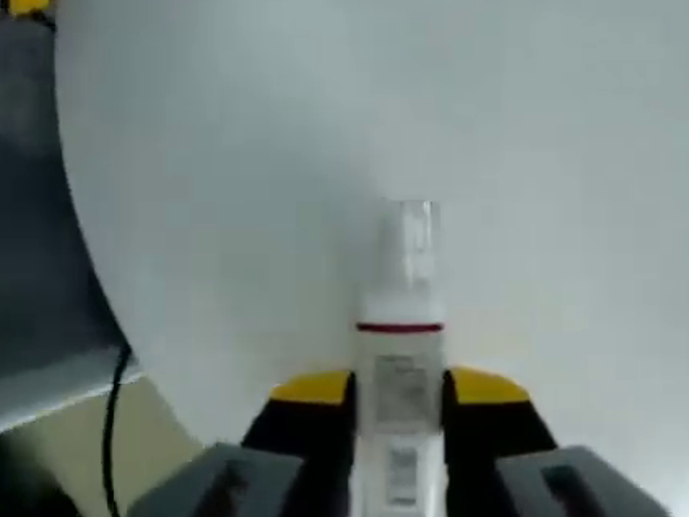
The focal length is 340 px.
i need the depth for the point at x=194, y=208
~166 millimeters
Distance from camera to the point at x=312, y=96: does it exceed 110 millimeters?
yes
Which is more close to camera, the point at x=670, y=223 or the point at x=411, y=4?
the point at x=670, y=223
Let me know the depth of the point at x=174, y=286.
~162 millimeters
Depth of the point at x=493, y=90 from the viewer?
~155 millimeters
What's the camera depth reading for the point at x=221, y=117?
~172 millimeters
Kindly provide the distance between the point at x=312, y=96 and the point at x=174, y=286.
~124 millimeters
